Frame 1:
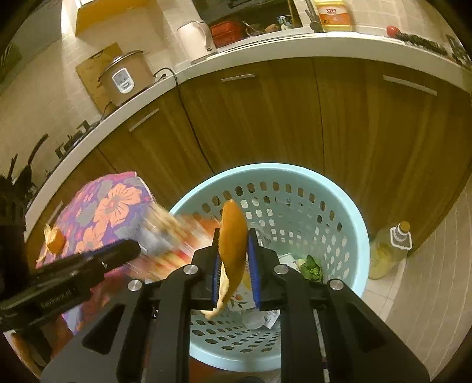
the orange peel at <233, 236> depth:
0.10 meters
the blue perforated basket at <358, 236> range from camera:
0.15 meters
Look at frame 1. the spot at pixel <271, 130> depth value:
0.60 meters
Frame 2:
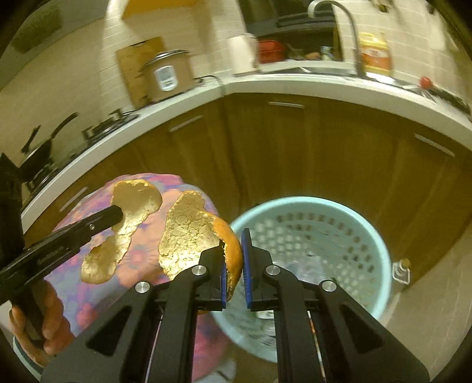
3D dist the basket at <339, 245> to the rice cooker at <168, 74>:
0.90 meters
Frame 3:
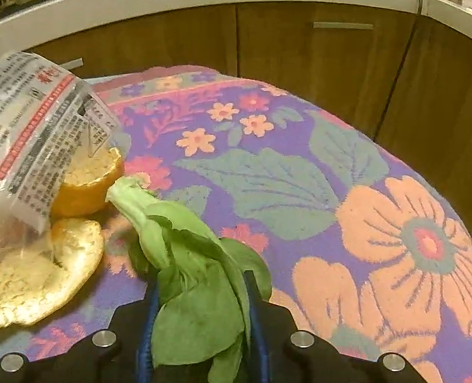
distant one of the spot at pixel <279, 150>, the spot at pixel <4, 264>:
The spot at pixel <279, 150>
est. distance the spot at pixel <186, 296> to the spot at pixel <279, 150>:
0.15 meters
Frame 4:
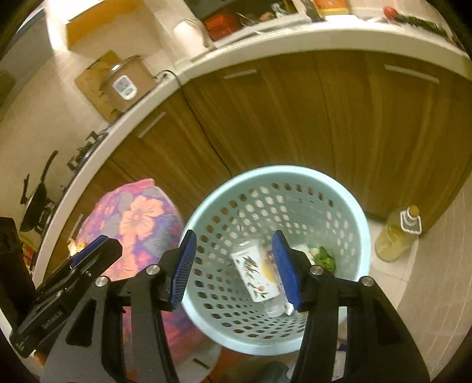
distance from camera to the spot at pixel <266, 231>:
0.40 meters
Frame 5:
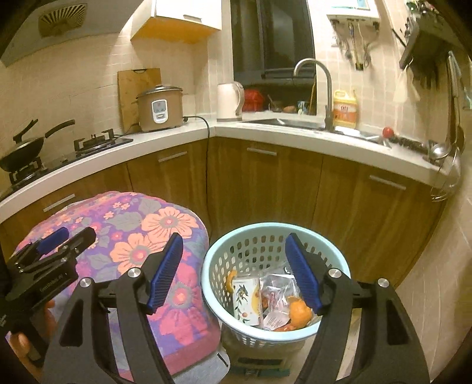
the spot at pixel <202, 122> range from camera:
0.98 meters
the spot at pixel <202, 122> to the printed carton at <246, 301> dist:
0.93 meters
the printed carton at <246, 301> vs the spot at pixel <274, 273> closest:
The printed carton at <246, 301>
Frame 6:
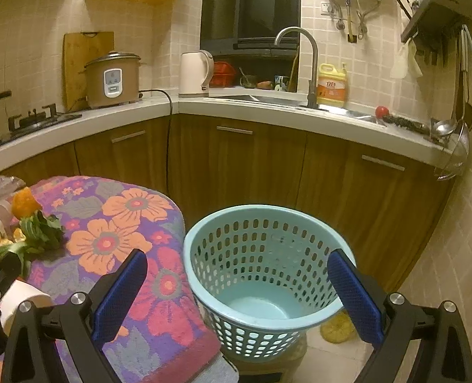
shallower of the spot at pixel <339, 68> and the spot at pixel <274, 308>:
The spot at pixel <274, 308>
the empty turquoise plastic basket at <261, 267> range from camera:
0.48 meters
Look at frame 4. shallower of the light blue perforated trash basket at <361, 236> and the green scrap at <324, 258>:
The light blue perforated trash basket
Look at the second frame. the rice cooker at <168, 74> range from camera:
0.67 meters
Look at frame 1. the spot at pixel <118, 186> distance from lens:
0.28 meters
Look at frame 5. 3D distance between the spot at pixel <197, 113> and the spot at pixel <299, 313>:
1.46 meters
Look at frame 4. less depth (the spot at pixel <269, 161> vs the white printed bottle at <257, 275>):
The white printed bottle at <257, 275>
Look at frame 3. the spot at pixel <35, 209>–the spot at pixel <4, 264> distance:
0.04 meters
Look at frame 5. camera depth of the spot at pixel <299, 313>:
0.30 meters
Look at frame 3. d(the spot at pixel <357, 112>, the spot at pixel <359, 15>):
0.23 meters
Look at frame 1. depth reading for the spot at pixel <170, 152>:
0.71 meters
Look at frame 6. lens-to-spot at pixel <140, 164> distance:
0.76 meters
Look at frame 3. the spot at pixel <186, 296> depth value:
0.09 meters
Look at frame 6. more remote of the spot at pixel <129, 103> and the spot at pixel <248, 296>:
The spot at pixel <129, 103>
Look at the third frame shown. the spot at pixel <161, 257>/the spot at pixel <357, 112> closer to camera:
The spot at pixel <161, 257>
